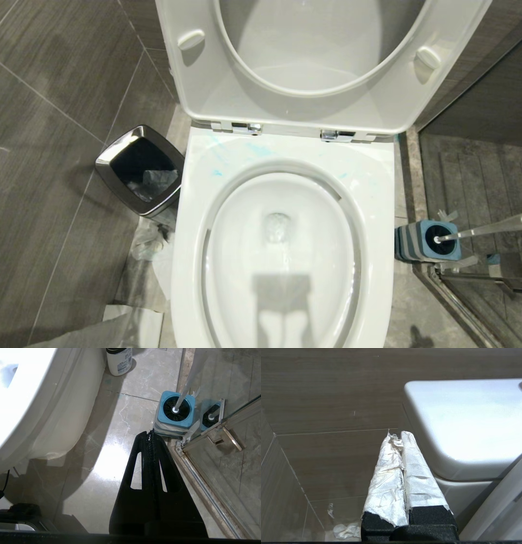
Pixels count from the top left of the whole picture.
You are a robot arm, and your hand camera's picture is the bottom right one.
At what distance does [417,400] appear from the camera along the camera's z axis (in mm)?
259

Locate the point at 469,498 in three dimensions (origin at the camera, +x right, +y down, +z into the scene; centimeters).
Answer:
(9.4, 6.5, 21.8)

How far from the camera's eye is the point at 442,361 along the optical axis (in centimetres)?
39.5

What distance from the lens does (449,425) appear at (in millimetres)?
218

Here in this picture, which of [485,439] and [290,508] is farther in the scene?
[290,508]

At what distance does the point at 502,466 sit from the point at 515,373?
1.273 ft

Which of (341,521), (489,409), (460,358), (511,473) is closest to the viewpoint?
(511,473)

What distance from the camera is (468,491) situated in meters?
0.207

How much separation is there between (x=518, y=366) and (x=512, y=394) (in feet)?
0.668

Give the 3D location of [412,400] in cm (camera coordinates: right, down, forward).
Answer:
(3.1, -6.6, 26.0)

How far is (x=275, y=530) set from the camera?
402 mm

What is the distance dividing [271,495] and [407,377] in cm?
42.3

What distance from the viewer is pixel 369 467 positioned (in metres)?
0.632

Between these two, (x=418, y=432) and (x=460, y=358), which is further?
(x=460, y=358)

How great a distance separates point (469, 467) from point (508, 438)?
0.067 m

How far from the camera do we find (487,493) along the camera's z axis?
0.215m

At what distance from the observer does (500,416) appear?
0.246m
